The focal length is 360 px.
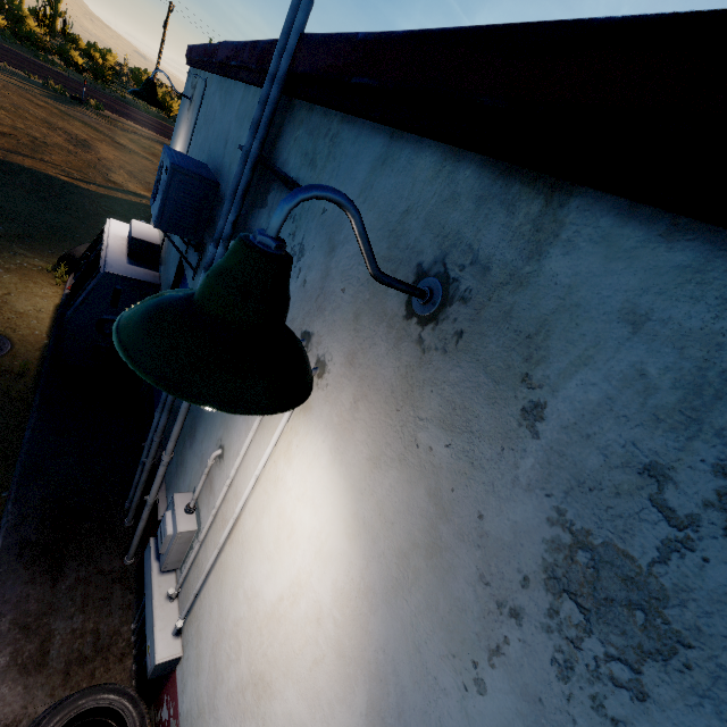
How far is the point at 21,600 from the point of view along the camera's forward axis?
281 centimetres

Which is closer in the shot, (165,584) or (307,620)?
(307,620)

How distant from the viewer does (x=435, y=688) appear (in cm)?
87

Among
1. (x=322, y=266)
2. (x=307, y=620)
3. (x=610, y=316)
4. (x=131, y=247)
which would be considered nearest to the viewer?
(x=610, y=316)

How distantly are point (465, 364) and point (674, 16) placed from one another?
73 centimetres

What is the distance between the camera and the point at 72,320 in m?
4.55

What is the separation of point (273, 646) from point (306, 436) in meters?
0.84

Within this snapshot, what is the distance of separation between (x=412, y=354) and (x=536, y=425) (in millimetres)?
416

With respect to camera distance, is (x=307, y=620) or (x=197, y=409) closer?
(x=307, y=620)

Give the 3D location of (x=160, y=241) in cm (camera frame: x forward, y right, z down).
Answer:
(551, -307, -185)

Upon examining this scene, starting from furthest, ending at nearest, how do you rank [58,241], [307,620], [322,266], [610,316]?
[58,241]
[322,266]
[307,620]
[610,316]

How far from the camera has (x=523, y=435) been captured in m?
0.80

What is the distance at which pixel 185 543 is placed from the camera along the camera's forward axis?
92.9 inches

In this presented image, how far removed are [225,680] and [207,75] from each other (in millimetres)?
5935

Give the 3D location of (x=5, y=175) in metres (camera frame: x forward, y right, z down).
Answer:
(9.33, -9.20, -4.82)

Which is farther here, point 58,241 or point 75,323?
point 58,241

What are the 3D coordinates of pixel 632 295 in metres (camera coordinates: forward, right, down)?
(0.68, 0.50, -0.13)

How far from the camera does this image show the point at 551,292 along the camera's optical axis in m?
0.80

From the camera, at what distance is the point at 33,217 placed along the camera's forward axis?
8.10 meters

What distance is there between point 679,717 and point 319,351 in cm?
130

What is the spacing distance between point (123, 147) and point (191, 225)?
19.7 meters

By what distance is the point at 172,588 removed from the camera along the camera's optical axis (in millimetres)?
2338

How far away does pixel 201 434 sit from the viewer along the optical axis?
2.56 meters
